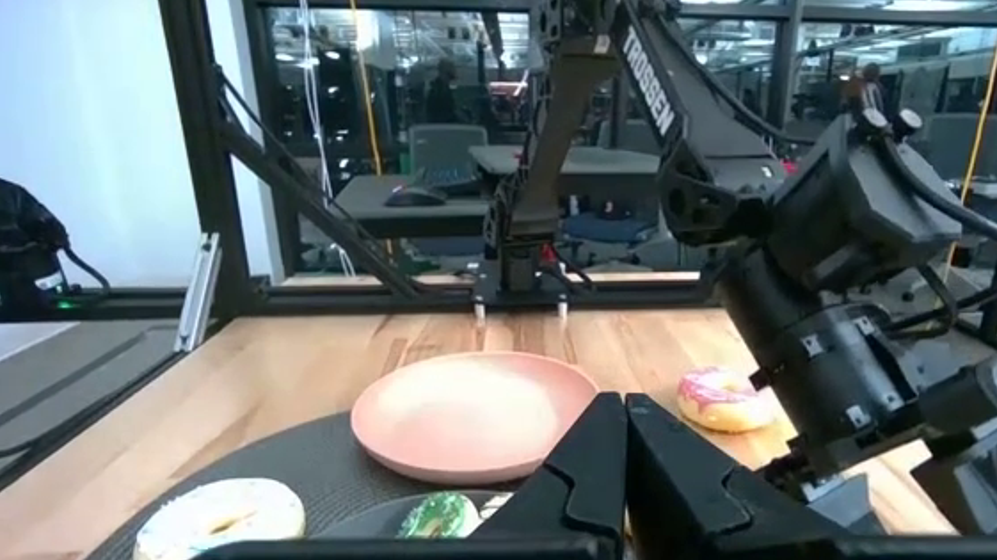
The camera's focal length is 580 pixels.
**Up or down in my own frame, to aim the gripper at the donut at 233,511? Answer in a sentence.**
Move down.

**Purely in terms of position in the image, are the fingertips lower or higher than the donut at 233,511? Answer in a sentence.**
In the image, the fingertips appear higher than the donut at 233,511.

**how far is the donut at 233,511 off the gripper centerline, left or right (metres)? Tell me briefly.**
Close to 0.207 metres left.

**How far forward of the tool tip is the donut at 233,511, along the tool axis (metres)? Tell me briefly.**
Around 0.176 metres forward.

